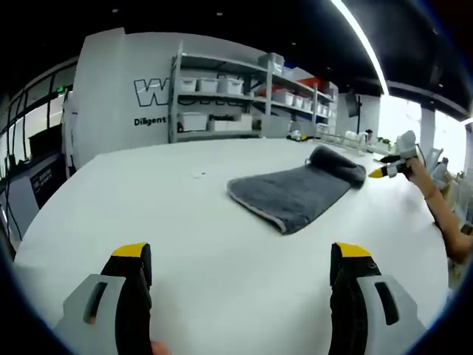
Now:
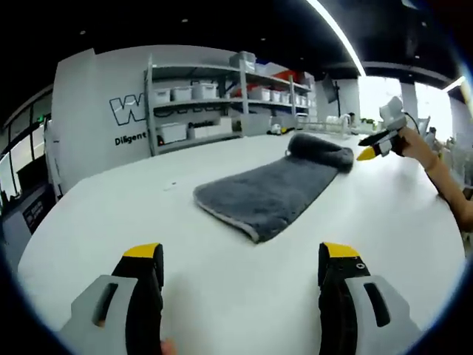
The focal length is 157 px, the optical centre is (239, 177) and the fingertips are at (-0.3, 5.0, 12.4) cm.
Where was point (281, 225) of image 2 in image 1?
[303, 222]
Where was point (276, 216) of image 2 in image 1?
[300, 215]
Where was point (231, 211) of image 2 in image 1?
[264, 206]
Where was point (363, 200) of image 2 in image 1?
[371, 215]
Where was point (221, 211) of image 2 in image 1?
[253, 204]
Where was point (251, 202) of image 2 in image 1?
[279, 201]
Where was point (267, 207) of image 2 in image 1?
[292, 207]
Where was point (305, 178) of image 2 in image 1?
[322, 187]
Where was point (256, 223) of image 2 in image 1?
[285, 218]
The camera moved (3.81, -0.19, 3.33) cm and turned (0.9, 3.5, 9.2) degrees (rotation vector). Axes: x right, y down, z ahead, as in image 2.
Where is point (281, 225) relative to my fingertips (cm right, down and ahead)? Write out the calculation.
Match in image 1: (303, 222)
Lens distortion: too large to triangulate
Depth by eye ≈ 17.1 cm
Right of the camera ≈ 4.8 cm
Down from the camera ≈ 5.5 cm
From the fingertips = (right, down, depth) - fingertips = (4.8, 5.5, 17.1) - (-0.3, 5.0, 12.4) = (5.1, 0.5, 4.7) cm
Is that point where the fingertips would close? no
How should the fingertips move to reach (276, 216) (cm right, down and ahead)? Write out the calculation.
Match in image 1: (300, 215)
Lens distortion: too large to triangulate
Depth by eye ≈ 18.2 cm
Right of the camera ≈ 4.4 cm
Down from the camera ≈ 4.7 cm
From the fingertips = (right, down, depth) - fingertips = (4.4, 4.7, 18.2) - (-0.3, 5.0, 12.4) = (4.7, -0.3, 5.8) cm
Is that point where the fingertips would close? no
